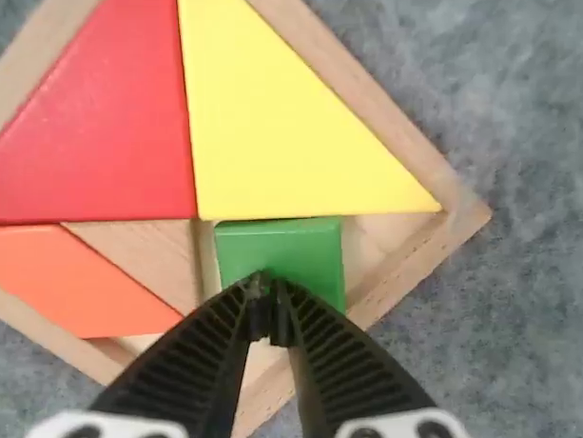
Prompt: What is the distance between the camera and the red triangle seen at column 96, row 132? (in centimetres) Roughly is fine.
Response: Roughly 11 centimetres.

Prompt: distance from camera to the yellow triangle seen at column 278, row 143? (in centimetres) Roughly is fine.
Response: About 11 centimetres from the camera.

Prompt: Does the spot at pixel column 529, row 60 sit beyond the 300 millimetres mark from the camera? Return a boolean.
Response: false

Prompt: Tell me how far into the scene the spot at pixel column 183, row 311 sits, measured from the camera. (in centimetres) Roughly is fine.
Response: Approximately 13 centimetres.

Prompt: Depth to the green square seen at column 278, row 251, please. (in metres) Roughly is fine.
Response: 0.12 metres from the camera.

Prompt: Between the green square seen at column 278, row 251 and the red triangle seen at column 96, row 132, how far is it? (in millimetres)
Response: About 57 millimetres apart.

